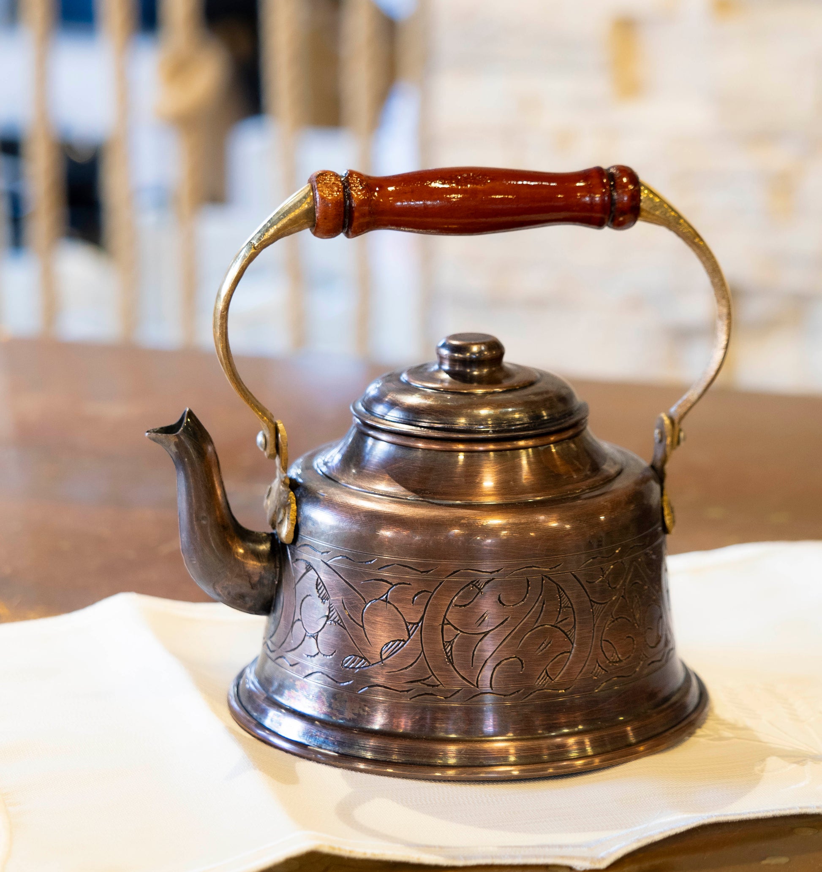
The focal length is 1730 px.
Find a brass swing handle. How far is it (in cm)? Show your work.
Position in the image: (458, 218)
Edges: (228, 274), (703, 242)
Size in the image = √((703 − 228)² + (274 − 242)²) = 476 px
Physical size ≈ 17.7 cm
Depth = focal length × physical size / size in the image = 1730 × 17.7 / 476 = 64.3 cm
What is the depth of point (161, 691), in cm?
69.5
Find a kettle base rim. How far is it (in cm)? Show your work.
Position in the image: (559, 765)
Edges: (245, 731), (703, 720)
Size in the image = √((703 − 245)² + (731 − 720)²) = 458 px
Physical size ≈ 16.9 cm
Depth = focal length × physical size / size in the image = 1730 × 16.9 / 458 = 63.8 cm
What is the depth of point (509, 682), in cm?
62.5
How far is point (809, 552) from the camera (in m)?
0.856
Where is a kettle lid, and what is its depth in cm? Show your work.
Position in the image: (470, 396)
Edges: (362, 396), (586, 404)
Size in the image = √((586 − 362)² + (404 − 396)²) = 224 px
Physical size ≈ 8.3 cm
Depth = focal length × physical size / size in the image = 1730 × 8.3 / 224 = 64.1 cm
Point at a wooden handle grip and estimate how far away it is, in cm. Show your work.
Position in the image: (474, 201)
Edges: (314, 203), (639, 195)
Size in the image = √((639 − 314)² + (203 − 195)²) = 325 px
Physical size ≈ 12.1 cm
Depth = focal length × physical size / size in the image = 1730 × 12.1 / 325 = 64.4 cm
